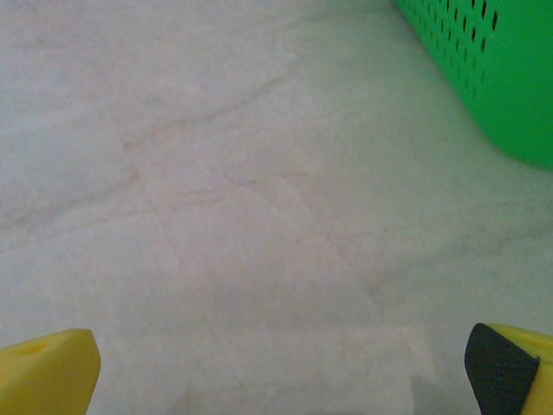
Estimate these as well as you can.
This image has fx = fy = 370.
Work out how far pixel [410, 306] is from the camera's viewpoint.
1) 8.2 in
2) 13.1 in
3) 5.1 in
3)
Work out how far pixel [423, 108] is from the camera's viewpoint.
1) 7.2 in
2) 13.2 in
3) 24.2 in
1)
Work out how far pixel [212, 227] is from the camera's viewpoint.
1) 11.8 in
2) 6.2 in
2)
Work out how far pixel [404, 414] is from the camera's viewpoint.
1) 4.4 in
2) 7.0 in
1)
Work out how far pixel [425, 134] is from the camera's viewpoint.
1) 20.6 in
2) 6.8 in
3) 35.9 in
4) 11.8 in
2)
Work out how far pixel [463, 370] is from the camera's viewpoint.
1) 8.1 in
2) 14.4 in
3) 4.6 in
3)
